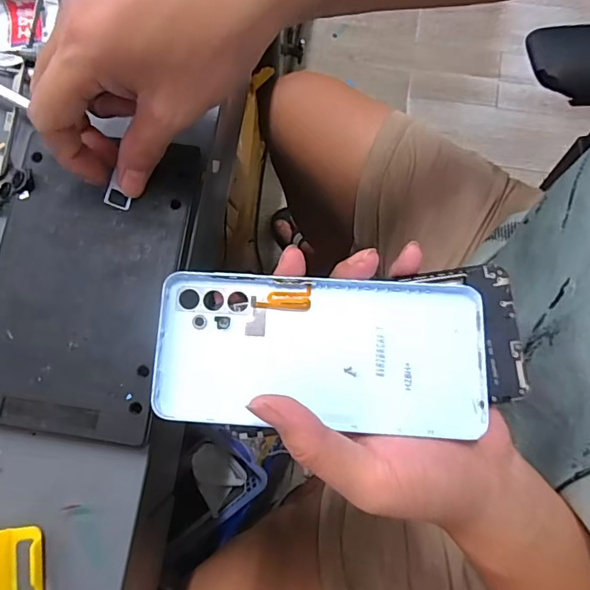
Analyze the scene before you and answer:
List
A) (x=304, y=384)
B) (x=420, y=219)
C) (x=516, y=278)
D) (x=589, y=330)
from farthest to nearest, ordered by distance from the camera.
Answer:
(x=420, y=219) → (x=516, y=278) → (x=589, y=330) → (x=304, y=384)

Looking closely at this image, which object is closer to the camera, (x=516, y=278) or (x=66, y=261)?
(x=66, y=261)

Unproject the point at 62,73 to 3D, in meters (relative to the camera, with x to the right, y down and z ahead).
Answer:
(-0.105, -0.100, 0.198)

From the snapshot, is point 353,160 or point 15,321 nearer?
point 15,321

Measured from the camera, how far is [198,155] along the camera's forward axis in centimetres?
28.4

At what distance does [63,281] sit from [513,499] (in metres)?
0.266

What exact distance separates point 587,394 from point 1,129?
40.1 cm

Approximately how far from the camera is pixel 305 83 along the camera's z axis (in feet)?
1.807

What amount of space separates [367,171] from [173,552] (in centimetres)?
59.7

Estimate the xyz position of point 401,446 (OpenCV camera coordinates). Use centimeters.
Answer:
(4.9, 7.1, 23.0)

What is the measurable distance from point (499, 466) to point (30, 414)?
0.246 metres

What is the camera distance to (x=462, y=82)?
115.3 centimetres

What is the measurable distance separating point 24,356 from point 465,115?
3.688 feet

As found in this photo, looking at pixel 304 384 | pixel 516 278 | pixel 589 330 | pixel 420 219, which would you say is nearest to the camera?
pixel 304 384

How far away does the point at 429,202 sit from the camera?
0.519 m

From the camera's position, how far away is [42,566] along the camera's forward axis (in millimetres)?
234

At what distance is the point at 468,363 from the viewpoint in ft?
0.824

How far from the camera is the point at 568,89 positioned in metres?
0.448

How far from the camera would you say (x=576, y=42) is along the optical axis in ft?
1.529

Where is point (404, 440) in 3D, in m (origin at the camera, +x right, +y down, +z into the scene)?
(0.051, 0.069, 0.233)

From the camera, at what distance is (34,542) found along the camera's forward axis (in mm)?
236

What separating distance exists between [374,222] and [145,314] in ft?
1.123

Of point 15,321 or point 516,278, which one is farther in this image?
point 516,278
